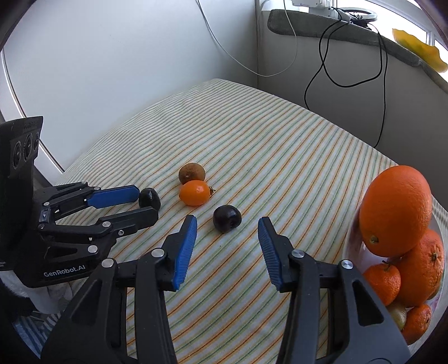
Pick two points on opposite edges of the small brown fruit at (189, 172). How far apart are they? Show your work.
Real size ≈ 2.7 cm
Edge pixels: (178, 175), (204, 170)
Apparent size = √((204 − 178)² + (175 − 170)²) = 26 px
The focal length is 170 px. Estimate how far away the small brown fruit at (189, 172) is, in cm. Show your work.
Distance = focal length × real size ÷ apparent size = 170 × 2.7 ÷ 26 = 17.7 cm
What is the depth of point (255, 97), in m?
0.288
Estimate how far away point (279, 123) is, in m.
0.230
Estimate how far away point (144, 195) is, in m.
0.151
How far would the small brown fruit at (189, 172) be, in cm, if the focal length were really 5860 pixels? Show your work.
Distance = focal length × real size ÷ apparent size = 5860 × 2.7 ÷ 26 = 608.5 cm
